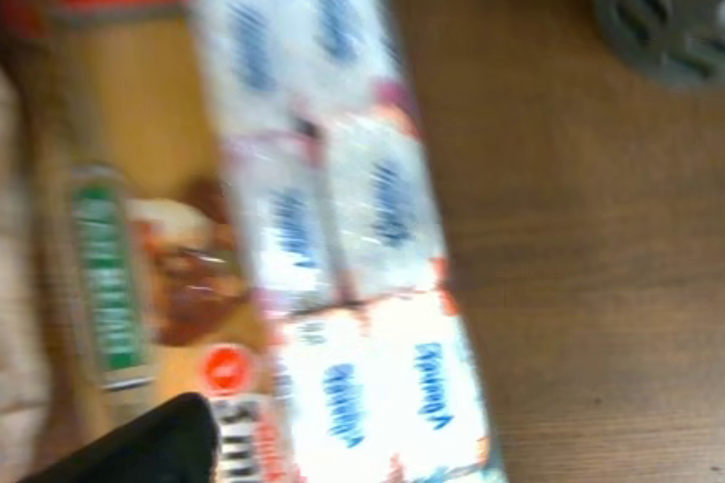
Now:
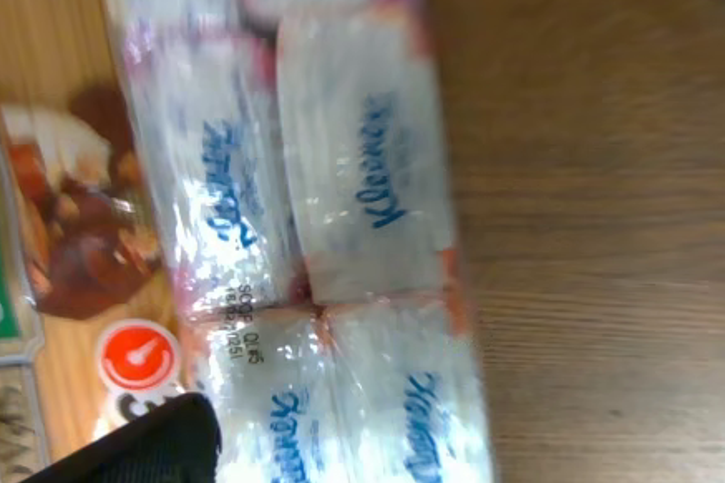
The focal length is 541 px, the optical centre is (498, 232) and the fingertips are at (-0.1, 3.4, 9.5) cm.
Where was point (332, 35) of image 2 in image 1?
[353, 129]
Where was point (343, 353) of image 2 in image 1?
[375, 333]
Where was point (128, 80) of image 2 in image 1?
[226, 169]
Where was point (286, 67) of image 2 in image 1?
[325, 151]
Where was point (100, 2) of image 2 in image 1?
[202, 124]
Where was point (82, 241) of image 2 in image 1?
[189, 289]
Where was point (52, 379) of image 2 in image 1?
[166, 393]
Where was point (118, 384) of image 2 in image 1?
[214, 392]
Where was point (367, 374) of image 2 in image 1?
[390, 346]
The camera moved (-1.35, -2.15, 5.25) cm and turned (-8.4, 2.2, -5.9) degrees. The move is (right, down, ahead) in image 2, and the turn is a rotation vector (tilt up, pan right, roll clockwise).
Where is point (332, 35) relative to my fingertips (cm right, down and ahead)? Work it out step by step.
Same point in image 1: (353, 129)
Lens distortion: small
Corrected for the turn = (353, 129) rotated by (8.4, -2.2, 5.9) degrees = (340, 26)
Disparity in y = 26 - 35 = -9 px, too small to triangulate
Depth by eye: about 9.9 cm
Right of the camera = (x - centre x) * depth / focal length = (332 - 498) * 9.9 / 541 = -3.0 cm
Down from the camera = (y - centre y) * depth / focal length = (35 - 232) * 9.9 / 541 = -3.6 cm
Offset = (right, down, depth) - fingertips = (-3.0, -3.6, 9.9) - (-0.1, 3.4, 9.5) = (-2.9, -7.0, 0.4) cm
Would closing now pinch that exact spot? no
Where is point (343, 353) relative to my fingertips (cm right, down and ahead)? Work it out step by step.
Same point in image 1: (375, 333)
Lens distortion: small
Corrected for the turn = (375, 333) rotated by (8.4, -2.2, 5.9) degrees = (349, 239)
Disparity in y = 239 - 353 = -114 px
Pixels from centre = 239 - 232 = 7 px
Depth = (focal length * move down - pixels from centre * move ahead) / disparity = (541 * (-2.15) - 7 * 5.25) / (-114) = (-1163.15 - 36.75) / (-114) = -1199.9 / (-114) = 10.5 cm
Right of the camera = (x - centre x) * depth / focal length = (343 - 498) * 10.5 / 541 = -3.0 cm
Down from the camera = (y - centre y) * depth / focal length = (353 - 232) * 10.5 / 541 = 2.3 cm
Offset = (right, down, depth) - fingertips = (-3.0, 2.3, 10.5) - (-0.1, 3.4, 9.5) = (-2.9, -1.1, 1.0) cm
Would closing now pinch that exact spot? maybe
